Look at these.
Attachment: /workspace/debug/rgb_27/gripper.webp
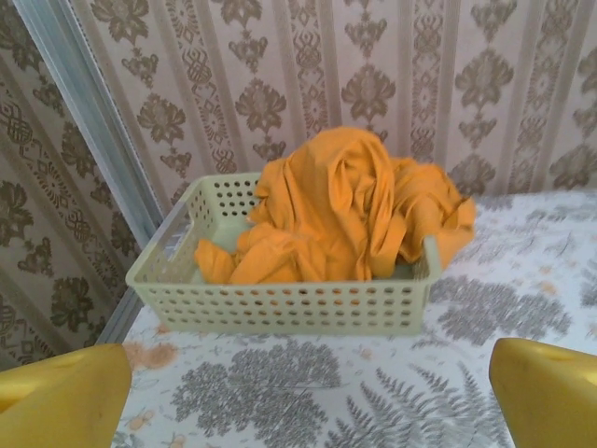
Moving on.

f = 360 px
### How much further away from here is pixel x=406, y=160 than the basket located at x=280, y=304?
10.9 centimetres

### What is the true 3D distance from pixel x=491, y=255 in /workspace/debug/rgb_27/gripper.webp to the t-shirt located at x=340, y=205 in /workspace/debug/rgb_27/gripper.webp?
19.8 centimetres

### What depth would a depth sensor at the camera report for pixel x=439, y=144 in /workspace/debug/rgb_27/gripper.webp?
49.8 centimetres

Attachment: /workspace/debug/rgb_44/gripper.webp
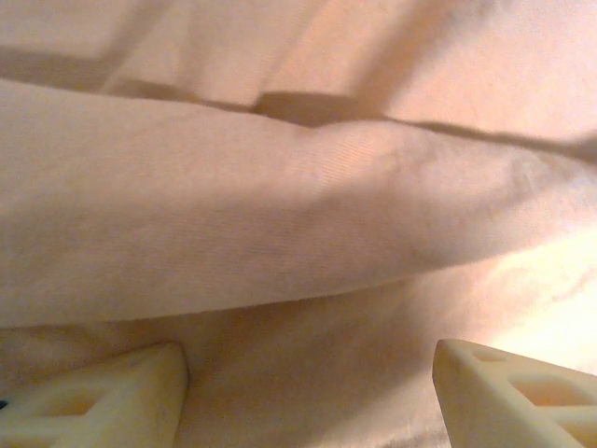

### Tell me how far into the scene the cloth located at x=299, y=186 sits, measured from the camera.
8.4 centimetres

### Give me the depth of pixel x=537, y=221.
9.6 centimetres

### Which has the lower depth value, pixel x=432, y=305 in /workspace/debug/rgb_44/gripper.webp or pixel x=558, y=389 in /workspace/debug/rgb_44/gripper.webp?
pixel x=558, y=389 in /workspace/debug/rgb_44/gripper.webp

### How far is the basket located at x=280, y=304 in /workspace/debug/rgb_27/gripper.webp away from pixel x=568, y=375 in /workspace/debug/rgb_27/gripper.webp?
27.9 centimetres

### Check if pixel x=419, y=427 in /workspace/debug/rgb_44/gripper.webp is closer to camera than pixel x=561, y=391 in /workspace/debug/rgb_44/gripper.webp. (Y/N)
N

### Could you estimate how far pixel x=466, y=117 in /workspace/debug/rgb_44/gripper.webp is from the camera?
10.1 centimetres

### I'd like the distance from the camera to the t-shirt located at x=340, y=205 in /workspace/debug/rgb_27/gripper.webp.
36.7 centimetres

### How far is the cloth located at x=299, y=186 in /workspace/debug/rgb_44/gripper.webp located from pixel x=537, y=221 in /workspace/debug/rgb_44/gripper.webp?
6.5 centimetres

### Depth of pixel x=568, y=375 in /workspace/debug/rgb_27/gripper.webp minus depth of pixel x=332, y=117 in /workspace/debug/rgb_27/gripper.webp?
-41.8 centimetres

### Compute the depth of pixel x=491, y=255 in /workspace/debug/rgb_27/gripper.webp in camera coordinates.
42.2 centimetres

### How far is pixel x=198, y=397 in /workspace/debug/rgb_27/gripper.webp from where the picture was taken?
33.2 centimetres

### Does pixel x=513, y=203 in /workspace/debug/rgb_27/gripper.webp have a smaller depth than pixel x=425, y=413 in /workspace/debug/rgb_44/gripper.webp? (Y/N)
N

